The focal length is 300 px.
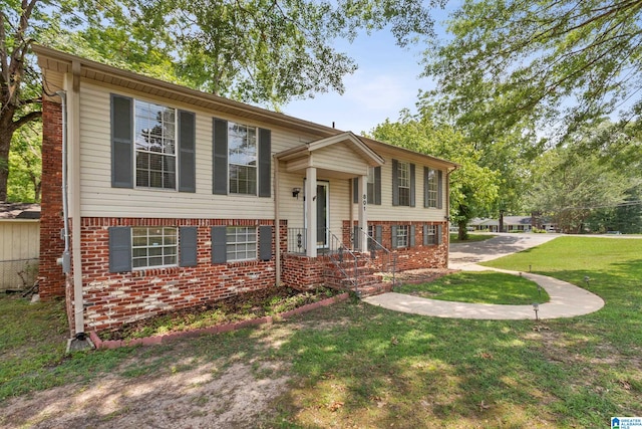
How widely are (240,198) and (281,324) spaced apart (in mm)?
3338

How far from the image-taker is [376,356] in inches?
170

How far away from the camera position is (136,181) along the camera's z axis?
6.07 meters

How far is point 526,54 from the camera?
9.03m

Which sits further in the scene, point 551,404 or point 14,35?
point 14,35

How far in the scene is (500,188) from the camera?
23500 mm

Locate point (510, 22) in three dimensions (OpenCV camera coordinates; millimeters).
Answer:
(5371, -5443, 8398)

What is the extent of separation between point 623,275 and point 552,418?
11.8m

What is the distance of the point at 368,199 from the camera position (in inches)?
407

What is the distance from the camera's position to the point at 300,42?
8.97 meters

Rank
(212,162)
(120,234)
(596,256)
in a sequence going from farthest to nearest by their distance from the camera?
(596,256)
(212,162)
(120,234)

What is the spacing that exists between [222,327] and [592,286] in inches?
427

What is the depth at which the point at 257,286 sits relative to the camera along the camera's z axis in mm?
7770

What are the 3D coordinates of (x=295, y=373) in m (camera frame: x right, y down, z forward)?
(-0.33, 2.07, 3.86)

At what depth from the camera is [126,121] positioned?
5.93m

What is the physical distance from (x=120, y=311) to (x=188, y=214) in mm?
2293

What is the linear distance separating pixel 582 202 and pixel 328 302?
41.9 m

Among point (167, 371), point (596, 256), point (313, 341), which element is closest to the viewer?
point (167, 371)

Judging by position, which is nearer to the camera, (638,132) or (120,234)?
(120,234)

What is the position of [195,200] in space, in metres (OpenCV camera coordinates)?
(-2.89, -0.32, 6.79)

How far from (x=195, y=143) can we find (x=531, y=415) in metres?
7.27

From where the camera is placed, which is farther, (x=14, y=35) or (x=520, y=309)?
(x=14, y=35)

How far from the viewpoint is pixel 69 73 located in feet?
17.4
